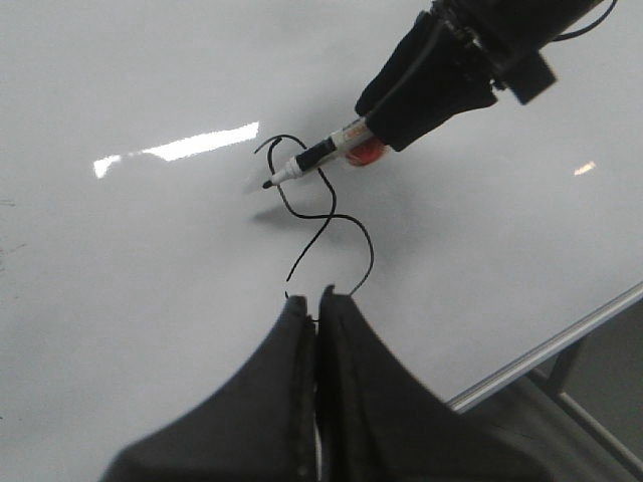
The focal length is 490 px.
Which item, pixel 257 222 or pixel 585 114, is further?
pixel 585 114

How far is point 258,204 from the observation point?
0.364 m

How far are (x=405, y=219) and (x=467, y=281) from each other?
0.089 meters

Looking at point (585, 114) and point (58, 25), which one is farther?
point (585, 114)

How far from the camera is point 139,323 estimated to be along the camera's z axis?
0.329 m

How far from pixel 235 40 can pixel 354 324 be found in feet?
0.977

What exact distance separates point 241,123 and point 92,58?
102mm

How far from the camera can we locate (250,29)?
35.8cm

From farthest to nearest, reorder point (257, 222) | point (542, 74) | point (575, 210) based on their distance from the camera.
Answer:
point (575, 210) → point (257, 222) → point (542, 74)

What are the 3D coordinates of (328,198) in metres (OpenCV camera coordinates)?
(0.004, -0.016, 0.389)

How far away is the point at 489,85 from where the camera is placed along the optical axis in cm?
27.2

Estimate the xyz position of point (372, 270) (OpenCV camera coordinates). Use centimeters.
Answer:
(4.1, 4.3, 40.7)

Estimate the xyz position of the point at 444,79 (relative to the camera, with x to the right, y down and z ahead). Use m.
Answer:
(0.068, -0.077, 0.276)

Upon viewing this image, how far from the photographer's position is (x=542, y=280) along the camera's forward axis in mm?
487

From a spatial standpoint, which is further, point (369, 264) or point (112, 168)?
point (369, 264)

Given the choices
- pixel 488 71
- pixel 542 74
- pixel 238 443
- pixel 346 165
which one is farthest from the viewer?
pixel 346 165

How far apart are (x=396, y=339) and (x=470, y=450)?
0.368 metres

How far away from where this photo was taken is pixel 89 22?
0.311m

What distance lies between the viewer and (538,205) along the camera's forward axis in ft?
1.577

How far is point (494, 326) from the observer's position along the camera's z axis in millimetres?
465

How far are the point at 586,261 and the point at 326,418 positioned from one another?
0.497 metres

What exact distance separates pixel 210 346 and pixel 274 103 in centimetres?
18.3

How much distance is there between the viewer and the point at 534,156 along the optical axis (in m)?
0.477
